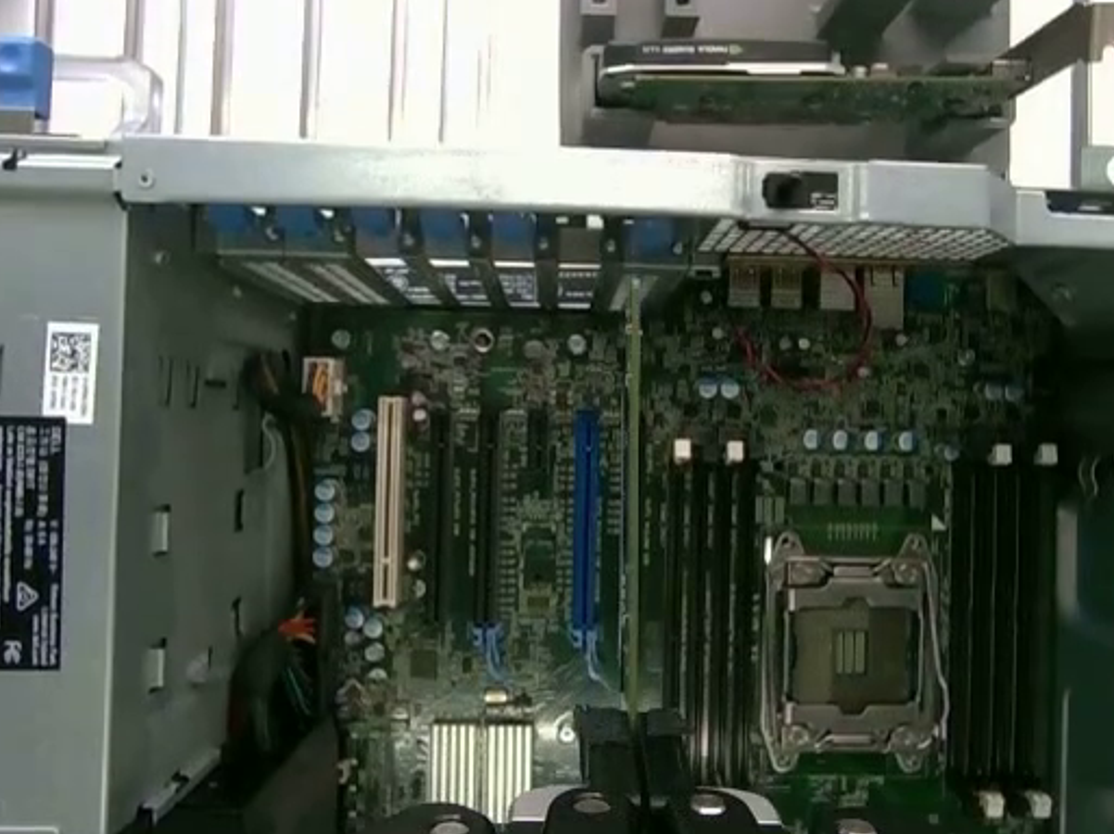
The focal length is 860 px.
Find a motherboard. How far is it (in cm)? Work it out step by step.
Location: (728, 504)
Edges: (311, 548), (1034, 558)
Size in pixels = sqrt((1034 - 311)^2 + (558 - 548)^2) = 723 px
Actual size: about 31.1 cm
Distance = focal length * actual size / size in pixels = 860 * 31.1 / 723 = 37.0 cm
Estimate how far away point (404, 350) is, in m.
0.366
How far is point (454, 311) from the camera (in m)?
0.368
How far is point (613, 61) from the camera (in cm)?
31.6
